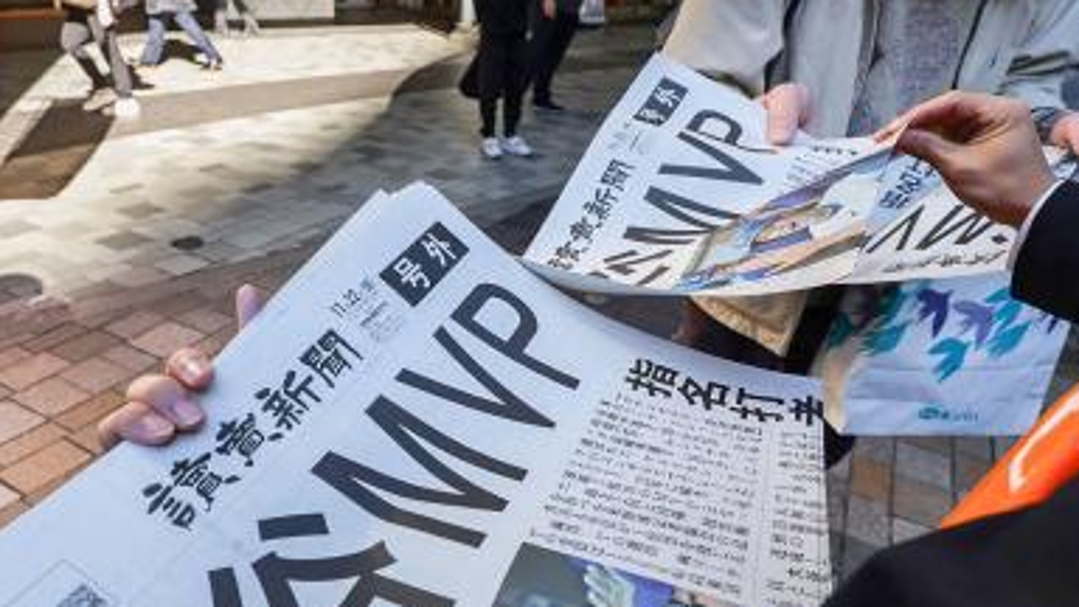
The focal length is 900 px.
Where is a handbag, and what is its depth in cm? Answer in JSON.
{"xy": [939, 358], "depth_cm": 80.1}
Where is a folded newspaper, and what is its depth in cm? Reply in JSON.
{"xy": [819, 192], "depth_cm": 67.4}
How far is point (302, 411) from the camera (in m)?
0.527
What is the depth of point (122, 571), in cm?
44.0
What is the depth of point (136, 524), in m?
0.456
